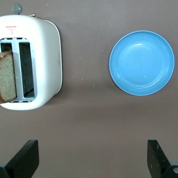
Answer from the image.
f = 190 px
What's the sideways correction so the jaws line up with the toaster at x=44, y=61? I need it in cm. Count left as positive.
13

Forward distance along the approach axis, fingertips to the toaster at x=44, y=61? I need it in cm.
27

